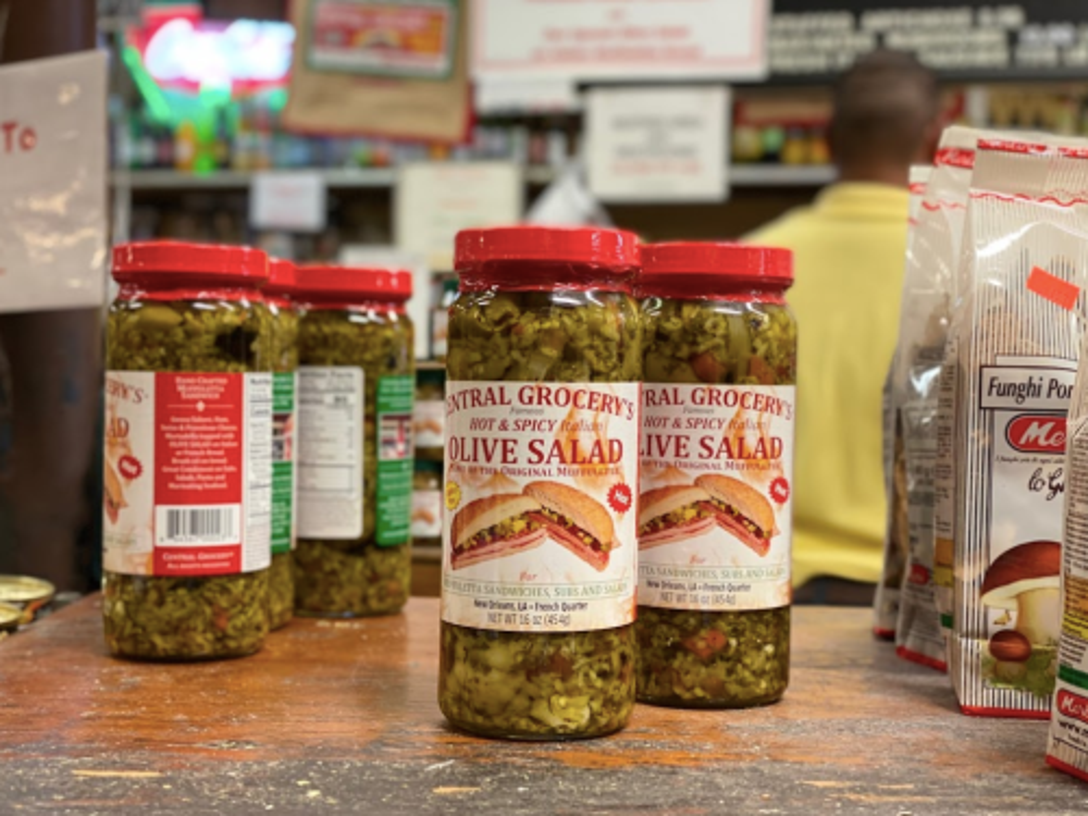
* **camera depth of the red jar lid at x=547, y=244:** 24 in
* **the glass jar at x=540, y=484 distance to camera:** 24 in
* **distance camera to the dried mushroom package at x=923, y=388:** 30 in
* **the point at x=753, y=675 z-depth:** 26 in
* **depth of the point at x=910, y=625:** 29 in
* **the point at x=146, y=388 camera distance:** 28 in
